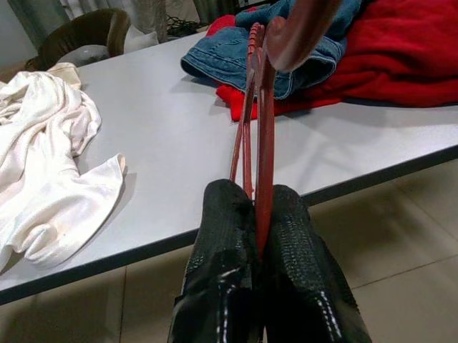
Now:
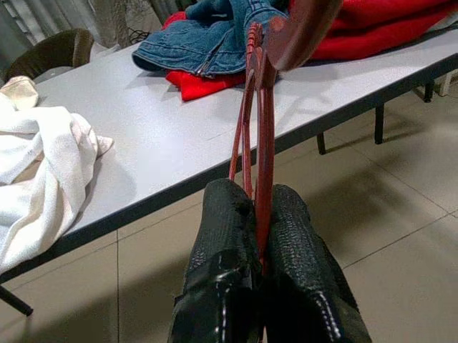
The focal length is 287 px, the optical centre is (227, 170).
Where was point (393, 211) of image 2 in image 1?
[409, 239]
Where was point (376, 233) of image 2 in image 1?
[389, 259]
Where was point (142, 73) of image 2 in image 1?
[186, 76]
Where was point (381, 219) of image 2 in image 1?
[396, 245]
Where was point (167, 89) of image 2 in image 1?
[213, 102]
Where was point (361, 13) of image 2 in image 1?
[433, 62]
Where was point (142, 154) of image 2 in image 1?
[191, 176]
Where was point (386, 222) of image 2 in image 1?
[401, 249]
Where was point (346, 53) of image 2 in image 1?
[408, 98]
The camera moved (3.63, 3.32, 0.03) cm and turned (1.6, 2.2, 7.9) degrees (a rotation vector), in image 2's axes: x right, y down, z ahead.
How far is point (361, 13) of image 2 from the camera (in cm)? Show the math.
Match in image 1: (433, 62)
Lens distortion: small
With the camera's turn undone = (433, 62) rotated by (-1.6, -2.2, -7.9) degrees = (399, 48)
Shift in x = 399 - 361 = 38 px
Pixels from centre = 399 - 227 = 172 px
Depth = (focal length * move right - pixels from centre * move ahead) / shift = (287 * 3.63 - 172 * 0.03) / 38 = (1041.81 - 5.16) / 38 = 1036.65 / 38 = 27.3 cm
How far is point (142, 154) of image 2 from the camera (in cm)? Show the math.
Match in image 1: (191, 176)
Lens distortion: small
With the camera's turn undone = (191, 176) rotated by (-1.6, -2.2, -7.9) degrees = (181, 190)
Shift in x = 181 - 142 = 39 px
Pixels from centre = 181 - 227 = -46 px
Depth = (focal length * move right - pixels from centre * move ahead) / shift = (287 * 3.63 - (-46) * 0.03) / 39 = (1041.81 - (-1.38)) / 39 = 1043.19 / 39 = 26.7 cm
